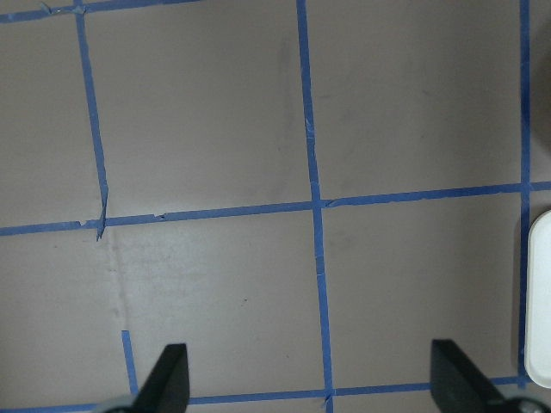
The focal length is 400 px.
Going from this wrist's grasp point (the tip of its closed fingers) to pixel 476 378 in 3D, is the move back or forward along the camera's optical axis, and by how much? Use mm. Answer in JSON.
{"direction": "back", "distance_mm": 43}

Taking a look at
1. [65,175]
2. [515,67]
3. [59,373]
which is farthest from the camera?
[59,373]

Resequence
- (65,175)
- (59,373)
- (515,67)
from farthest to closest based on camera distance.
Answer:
1. (59,373)
2. (65,175)
3. (515,67)

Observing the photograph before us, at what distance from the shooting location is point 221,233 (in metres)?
0.472

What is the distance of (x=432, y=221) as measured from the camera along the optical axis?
18.23 inches

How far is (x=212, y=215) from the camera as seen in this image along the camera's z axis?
46.8cm

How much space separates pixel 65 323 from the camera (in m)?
0.494

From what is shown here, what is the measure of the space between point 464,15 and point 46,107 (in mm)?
475

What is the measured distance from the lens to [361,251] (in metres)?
0.471

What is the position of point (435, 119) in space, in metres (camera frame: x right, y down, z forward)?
(0.173, -0.095, 0.445)

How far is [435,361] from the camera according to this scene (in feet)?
0.464

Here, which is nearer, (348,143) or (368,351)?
(348,143)

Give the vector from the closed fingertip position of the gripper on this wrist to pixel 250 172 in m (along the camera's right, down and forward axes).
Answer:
(-0.046, -0.096, 0.300)

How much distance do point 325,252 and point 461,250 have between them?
0.160 m

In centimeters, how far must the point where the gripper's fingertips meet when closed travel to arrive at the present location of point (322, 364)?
36.6

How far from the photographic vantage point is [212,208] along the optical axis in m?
0.467

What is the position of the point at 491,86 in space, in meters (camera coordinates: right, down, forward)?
(0.232, -0.129, 0.437)

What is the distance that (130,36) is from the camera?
43.9 centimetres

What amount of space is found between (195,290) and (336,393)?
220 mm

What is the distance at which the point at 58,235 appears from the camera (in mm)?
476

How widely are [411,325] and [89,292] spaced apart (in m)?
0.395

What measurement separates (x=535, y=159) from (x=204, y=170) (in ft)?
1.238

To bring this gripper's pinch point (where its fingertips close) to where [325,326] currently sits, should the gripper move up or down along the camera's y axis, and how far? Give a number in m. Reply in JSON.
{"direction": "down", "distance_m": 0.090}

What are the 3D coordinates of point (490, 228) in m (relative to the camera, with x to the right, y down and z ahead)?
(0.244, 0.029, 0.463)

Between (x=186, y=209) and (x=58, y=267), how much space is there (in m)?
0.174

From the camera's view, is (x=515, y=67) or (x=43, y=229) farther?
(x=43, y=229)
